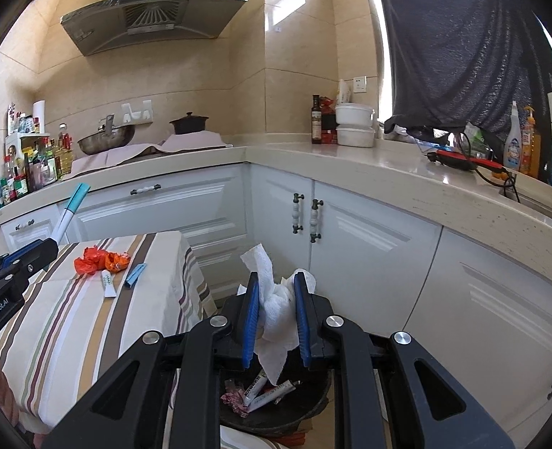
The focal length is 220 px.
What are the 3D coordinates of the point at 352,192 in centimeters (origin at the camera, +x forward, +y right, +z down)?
(44.0, 16.0, -6.6)

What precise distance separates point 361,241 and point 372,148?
58.3 centimetres

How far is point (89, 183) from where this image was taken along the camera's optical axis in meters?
0.56

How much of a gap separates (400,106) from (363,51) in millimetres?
343

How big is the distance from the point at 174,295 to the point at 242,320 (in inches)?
12.87

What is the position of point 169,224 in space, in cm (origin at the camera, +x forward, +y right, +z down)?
(78.7, -41.0, -0.1)

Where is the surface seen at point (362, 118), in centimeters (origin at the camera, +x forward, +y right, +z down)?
(81.0, 36.5, -45.0)

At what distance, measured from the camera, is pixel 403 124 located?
0.71 m

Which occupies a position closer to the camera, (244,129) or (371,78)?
(371,78)

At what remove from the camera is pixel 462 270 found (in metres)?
0.26

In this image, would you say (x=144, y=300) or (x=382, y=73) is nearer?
(x=144, y=300)

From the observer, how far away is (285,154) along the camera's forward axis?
0.59 meters

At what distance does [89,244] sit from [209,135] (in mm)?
678

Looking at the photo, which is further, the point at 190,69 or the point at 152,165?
the point at 190,69

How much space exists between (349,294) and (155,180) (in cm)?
72.4

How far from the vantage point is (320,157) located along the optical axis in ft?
1.53

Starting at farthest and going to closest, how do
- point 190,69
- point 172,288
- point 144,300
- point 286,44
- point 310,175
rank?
point 190,69 → point 286,44 → point 310,175 → point 172,288 → point 144,300

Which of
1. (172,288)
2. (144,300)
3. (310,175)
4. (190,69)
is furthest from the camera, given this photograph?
(190,69)

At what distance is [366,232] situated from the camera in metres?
0.44

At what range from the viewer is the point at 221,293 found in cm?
103.5

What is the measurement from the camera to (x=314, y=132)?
92.9cm

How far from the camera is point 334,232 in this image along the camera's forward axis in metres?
0.53

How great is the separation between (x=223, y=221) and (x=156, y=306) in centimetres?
63.0
